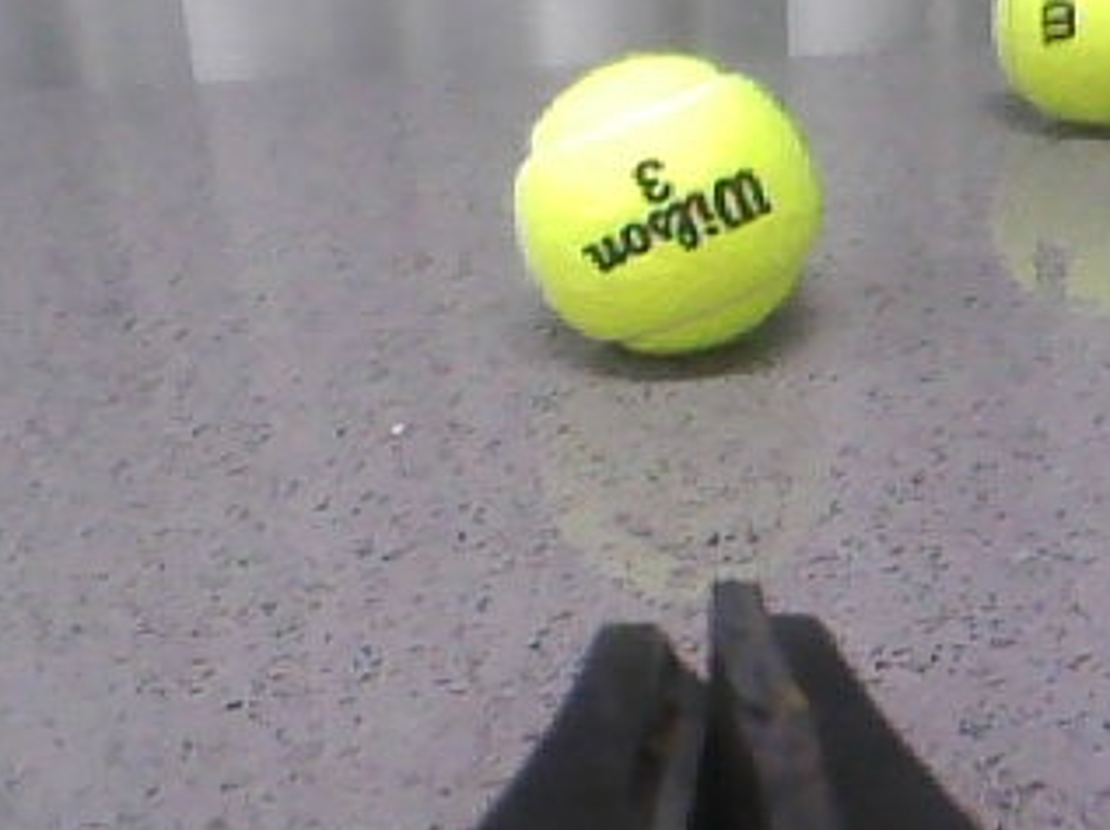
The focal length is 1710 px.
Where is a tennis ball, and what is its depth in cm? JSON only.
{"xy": [670, 190], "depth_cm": 36.0}
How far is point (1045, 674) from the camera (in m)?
0.270
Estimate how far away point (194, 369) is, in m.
0.403
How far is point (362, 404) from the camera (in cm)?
37.9
